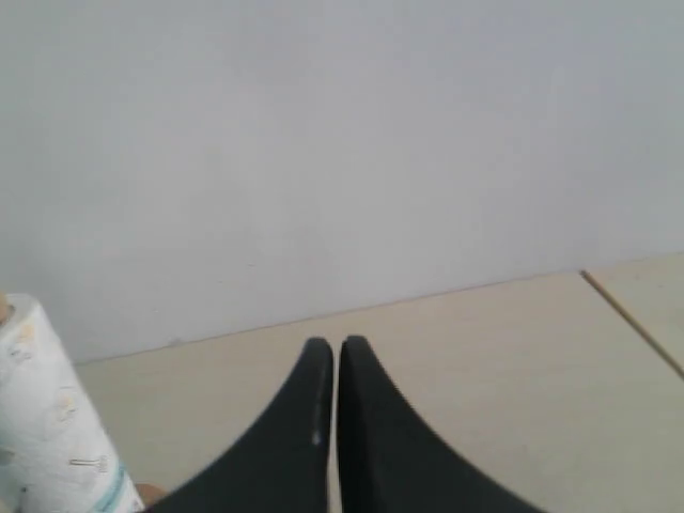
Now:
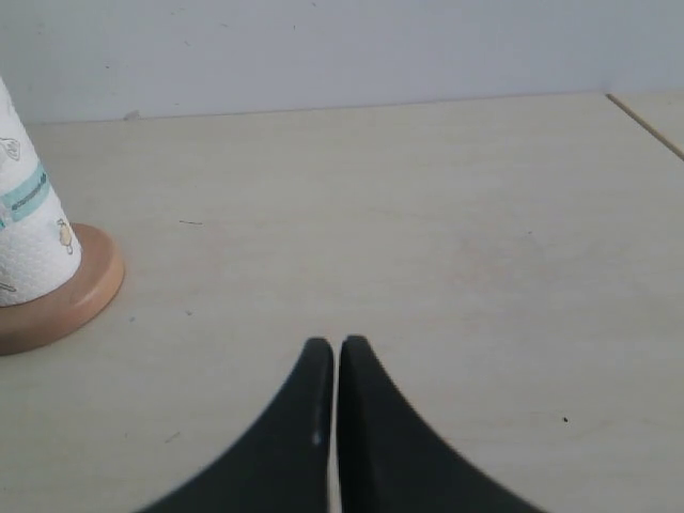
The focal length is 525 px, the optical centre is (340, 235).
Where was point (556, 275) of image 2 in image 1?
[557, 495]
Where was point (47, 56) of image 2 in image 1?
[107, 310]
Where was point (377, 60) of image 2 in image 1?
[379, 273]
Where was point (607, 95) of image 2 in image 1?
[581, 273]
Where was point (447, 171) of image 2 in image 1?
[453, 379]
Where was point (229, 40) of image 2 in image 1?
[255, 276]
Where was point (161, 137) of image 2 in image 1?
[205, 365]
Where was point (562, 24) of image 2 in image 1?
[528, 227]
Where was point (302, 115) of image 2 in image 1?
[322, 325]
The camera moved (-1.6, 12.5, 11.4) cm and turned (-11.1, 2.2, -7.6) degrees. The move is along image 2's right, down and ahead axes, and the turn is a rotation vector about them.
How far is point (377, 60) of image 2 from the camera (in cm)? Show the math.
In image 1: (379, 273)
Lens distortion: small
Corrected for the turn = (379, 273) rotated by (11.1, -2.2, 7.6) degrees = (360, 175)
Shift in y = 175 - 60 = 115 px
Pixels from centre = 175 - 235 = -60 px
Depth = (focal length * move down - pixels from centre * move ahead) / shift = (525 * 12.5 - (-60) * 11.4) / 115 = (6562.5 - (-684)) / 115 = 7246.5 / 115 = 63.0 cm
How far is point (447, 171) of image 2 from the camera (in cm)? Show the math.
In image 1: (453, 379)
Lens distortion: small
Corrected for the turn = (453, 379) rotated by (11.1, -2.2, 7.6) degrees = (416, 285)
Shift in y = 285 - 171 = 114 px
Pixels from centre = 285 - 235 = 50 px
Depth = (focal length * move down - pixels from centre * move ahead) / shift = (525 * 12.5 - 50 * 11.4) / 114 = (6562.5 - 570) / 114 = 5992.5 / 114 = 52.6 cm
